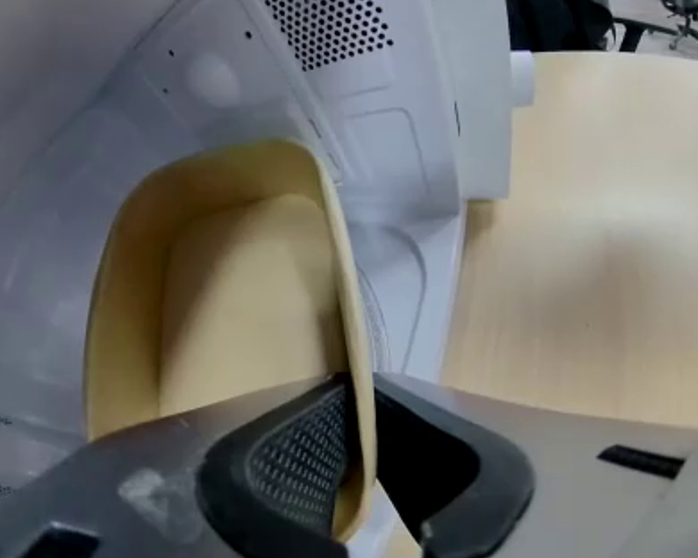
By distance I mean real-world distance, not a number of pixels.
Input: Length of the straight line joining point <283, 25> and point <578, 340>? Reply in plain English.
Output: Point <283, 25> and point <578, 340> are 241 millimetres apart.
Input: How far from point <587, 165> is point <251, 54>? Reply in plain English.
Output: Measured point to point, point <251, 54> and point <587, 165> are 280 millimetres apart.
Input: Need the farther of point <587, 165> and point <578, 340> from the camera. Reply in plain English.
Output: Looking at point <587, 165> and point <578, 340>, the one further back is point <587, 165>.
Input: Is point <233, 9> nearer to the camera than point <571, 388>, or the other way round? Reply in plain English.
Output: Out of point <571, 388> and point <233, 9>, closest to the camera is point <233, 9>.
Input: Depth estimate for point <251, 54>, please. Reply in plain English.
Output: Point <251, 54> lies at roughly 101 millimetres from the camera.
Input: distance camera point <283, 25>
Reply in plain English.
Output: In camera coordinates, point <283, 25> has a depth of 85 millimetres.
